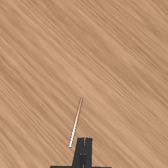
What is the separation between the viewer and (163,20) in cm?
37.0

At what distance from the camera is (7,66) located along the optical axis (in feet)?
0.993

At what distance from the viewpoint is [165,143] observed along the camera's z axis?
0.287m

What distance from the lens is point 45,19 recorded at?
1.116ft

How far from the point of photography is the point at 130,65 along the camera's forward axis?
0.327 metres

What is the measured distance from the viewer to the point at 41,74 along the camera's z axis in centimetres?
30.4

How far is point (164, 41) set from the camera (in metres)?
0.352

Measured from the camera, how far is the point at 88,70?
0.315 meters
